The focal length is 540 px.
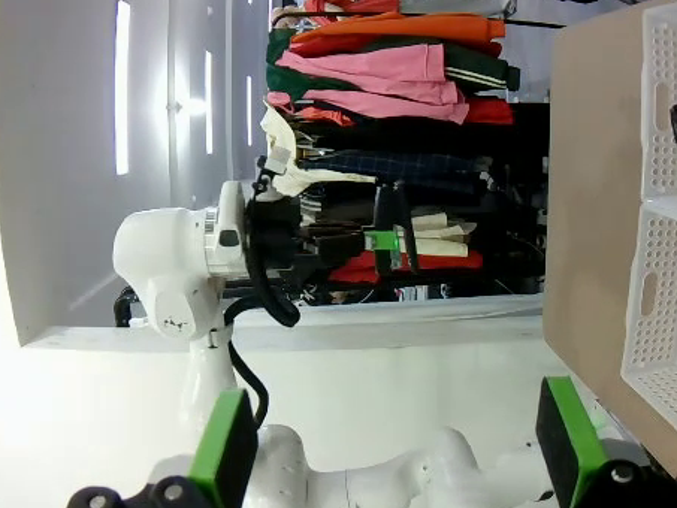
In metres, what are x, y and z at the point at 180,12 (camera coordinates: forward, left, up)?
(3.931, 1.303, 1.908)

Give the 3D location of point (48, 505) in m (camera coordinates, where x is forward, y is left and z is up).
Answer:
(1.983, 1.301, -1.106)

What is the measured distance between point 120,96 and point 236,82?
2.624 m

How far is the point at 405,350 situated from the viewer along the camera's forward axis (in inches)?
76.79

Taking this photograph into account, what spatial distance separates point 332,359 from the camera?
1.941 meters

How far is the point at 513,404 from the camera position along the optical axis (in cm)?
202.0

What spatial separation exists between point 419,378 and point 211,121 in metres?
3.567

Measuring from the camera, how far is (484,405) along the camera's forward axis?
201.3cm

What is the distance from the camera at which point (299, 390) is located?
1.956 meters

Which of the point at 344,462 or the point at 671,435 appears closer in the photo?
the point at 671,435

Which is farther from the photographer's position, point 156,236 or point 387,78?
point 387,78

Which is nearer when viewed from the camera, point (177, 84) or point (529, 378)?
point (529, 378)

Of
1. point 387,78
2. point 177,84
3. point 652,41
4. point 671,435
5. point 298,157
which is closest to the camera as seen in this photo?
point 652,41

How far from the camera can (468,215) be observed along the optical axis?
2.052 metres

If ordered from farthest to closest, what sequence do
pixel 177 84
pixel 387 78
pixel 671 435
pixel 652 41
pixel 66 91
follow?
1. pixel 177 84
2. pixel 66 91
3. pixel 387 78
4. pixel 671 435
5. pixel 652 41

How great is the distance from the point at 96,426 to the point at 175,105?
8.947 feet

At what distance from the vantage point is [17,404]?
191.6 cm

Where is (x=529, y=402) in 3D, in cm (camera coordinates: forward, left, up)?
(202.7, -75.7, -60.3)

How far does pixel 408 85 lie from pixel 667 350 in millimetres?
1336

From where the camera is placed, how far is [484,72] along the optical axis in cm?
173.9

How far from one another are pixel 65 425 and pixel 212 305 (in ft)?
5.531

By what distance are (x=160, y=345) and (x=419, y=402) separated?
987mm

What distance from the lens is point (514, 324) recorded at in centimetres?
209.5
